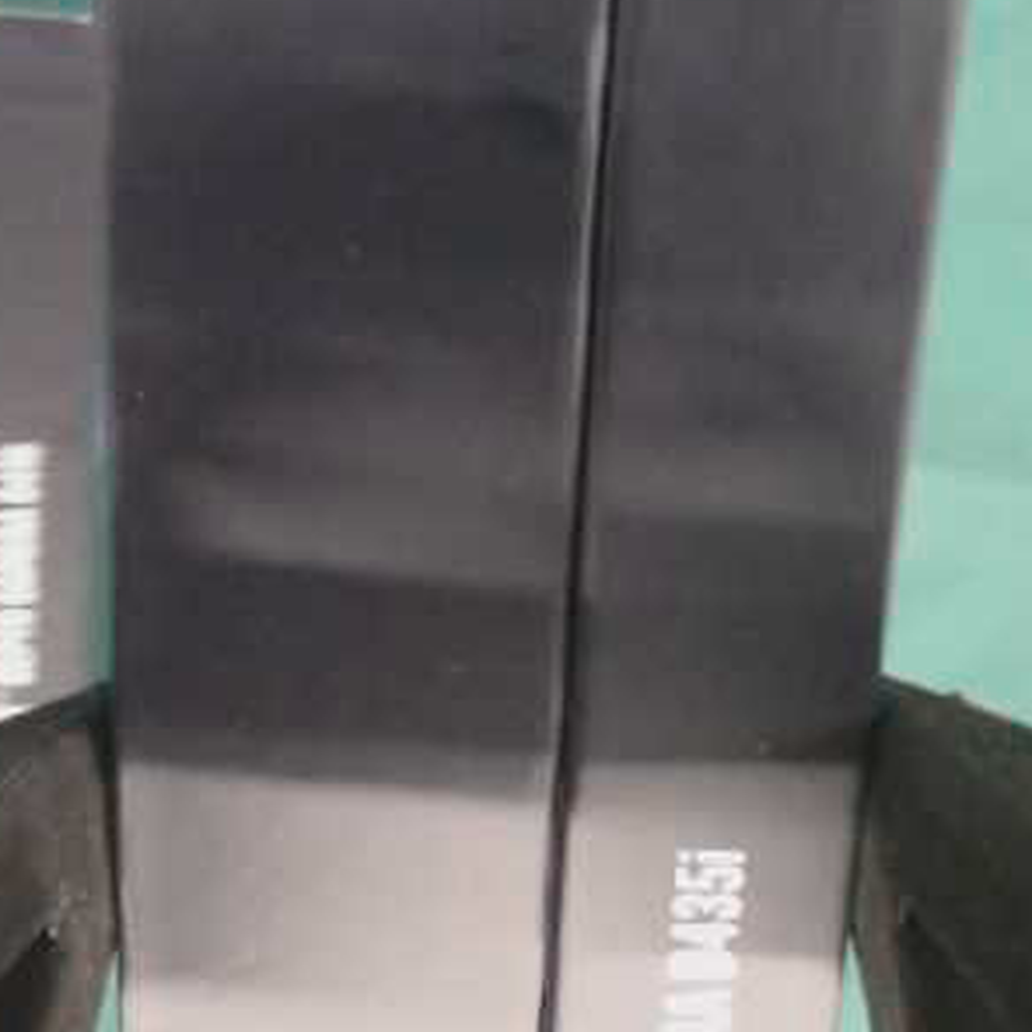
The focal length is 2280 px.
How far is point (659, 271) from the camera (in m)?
0.139
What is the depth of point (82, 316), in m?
0.328
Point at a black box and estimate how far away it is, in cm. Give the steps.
Position in the image: (512, 474)
Edge pixels: (117, 606), (883, 606)
Span in the image = 883 - 117 = 766 px
Actual span ≈ 4.9 cm
Depth = focal length × actual span / span in the image = 2280 × 4.9 / 766 = 14.6 cm
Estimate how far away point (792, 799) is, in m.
0.150
